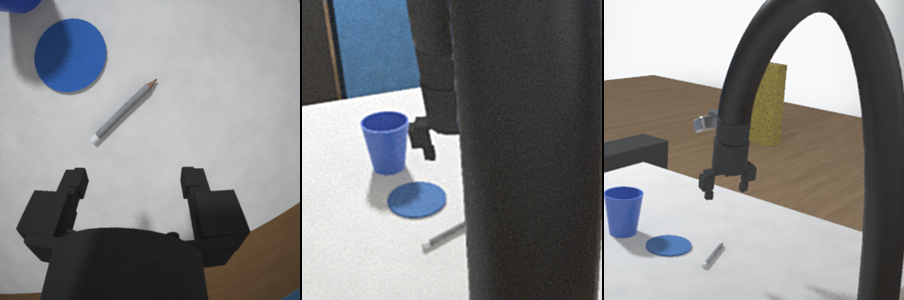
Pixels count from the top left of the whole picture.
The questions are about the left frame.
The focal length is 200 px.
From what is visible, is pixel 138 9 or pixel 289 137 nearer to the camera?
pixel 138 9

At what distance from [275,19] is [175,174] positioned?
0.872ft

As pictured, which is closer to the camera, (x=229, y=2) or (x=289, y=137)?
(x=229, y=2)

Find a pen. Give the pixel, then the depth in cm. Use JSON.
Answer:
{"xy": [122, 111], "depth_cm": 22.1}

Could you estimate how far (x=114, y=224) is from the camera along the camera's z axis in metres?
0.297

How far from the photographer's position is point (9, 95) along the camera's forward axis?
8.01 inches

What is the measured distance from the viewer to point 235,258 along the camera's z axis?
1.508 metres

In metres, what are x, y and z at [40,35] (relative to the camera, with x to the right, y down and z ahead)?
(-0.128, -0.134, 0.181)

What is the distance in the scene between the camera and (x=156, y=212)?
11.60 inches

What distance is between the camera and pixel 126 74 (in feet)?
0.698

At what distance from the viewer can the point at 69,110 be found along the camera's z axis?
8.73 inches

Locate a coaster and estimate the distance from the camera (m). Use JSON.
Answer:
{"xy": [70, 55], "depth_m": 0.193}

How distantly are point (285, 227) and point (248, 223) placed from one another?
1629 millimetres

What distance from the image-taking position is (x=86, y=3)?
17.3 cm

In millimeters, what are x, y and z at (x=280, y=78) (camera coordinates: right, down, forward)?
(185, -103, 227)

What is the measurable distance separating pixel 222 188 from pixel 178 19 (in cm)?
24.2

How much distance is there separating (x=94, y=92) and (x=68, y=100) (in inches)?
1.31

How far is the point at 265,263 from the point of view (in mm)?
1668
